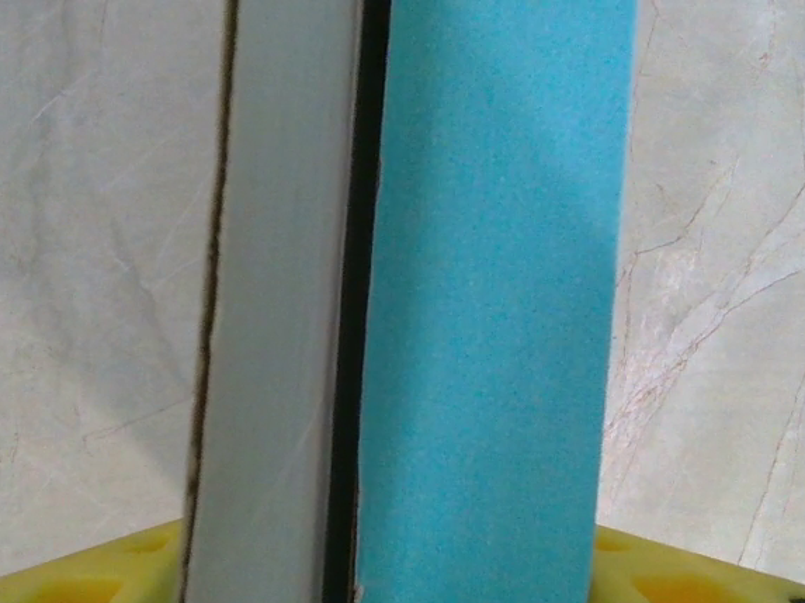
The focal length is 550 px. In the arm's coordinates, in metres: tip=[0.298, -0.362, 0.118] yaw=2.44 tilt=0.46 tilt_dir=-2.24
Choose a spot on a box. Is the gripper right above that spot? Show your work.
Box: pixel (492, 281)
Where the gripper would land: (376, 548)
Gap right in the image ≈ 0.013 m
Gap up in the image ≈ 0.041 m
Image right, in the arm's axes = (cos(yaw), sin(yaw)) = (cos(2.44), sin(2.44)) = (-0.764, 0.645)
Image up, in the arm's axes = (-sin(yaw), cos(yaw)) = (-0.645, -0.764)
Move = gap right * image right + gap up * image up = 0.013 * (-0.764, 0.645) + 0.041 * (-0.645, -0.764) = (-0.036, -0.023) m
Goal = tip + move = (0.298, -0.362) + (-0.036, -0.023) = (0.262, -0.385) m
Length of the move = sqrt((-0.036)^2 + (-0.023)^2) = 0.043 m
Lined up (within 0.02 m)? 0.043 >= 0.02, so no
